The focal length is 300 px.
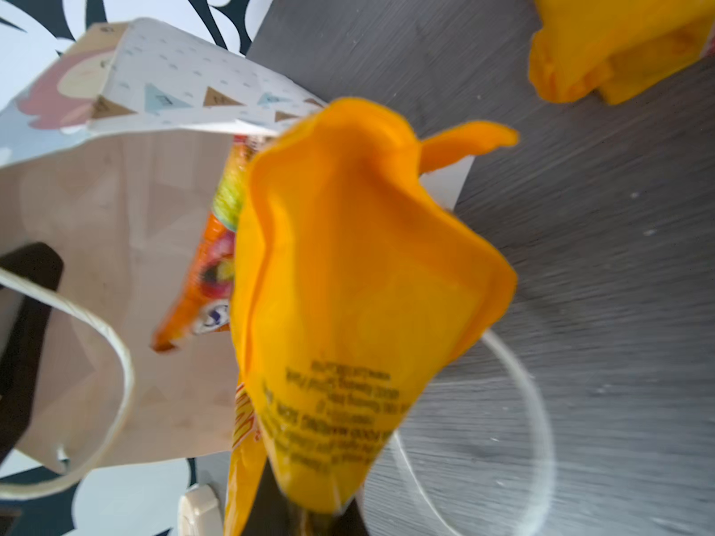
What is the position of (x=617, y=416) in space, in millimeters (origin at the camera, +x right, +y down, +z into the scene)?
(101, 55, 131)

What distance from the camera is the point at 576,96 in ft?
0.39

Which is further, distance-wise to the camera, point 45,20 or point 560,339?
point 45,20

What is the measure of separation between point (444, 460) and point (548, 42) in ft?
0.64

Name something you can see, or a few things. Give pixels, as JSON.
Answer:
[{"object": "yellow packet", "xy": [355, 278]}]

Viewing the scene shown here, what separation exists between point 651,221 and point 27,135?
0.768ft

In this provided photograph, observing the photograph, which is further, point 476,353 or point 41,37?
point 41,37

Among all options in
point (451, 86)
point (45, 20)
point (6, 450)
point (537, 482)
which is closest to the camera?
point (6, 450)

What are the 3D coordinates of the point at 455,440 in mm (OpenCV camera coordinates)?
(54, 92, 178)

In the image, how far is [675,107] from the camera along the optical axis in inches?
4.80

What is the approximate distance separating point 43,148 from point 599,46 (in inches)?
7.19

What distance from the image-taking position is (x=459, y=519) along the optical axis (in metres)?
0.18

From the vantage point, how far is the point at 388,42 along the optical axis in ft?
0.70

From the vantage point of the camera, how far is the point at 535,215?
0.15 meters

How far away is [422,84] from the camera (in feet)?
0.64

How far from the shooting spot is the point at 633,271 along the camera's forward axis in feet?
0.42

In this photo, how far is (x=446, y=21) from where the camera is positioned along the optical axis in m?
0.18

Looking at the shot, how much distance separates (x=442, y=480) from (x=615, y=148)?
17.7 cm
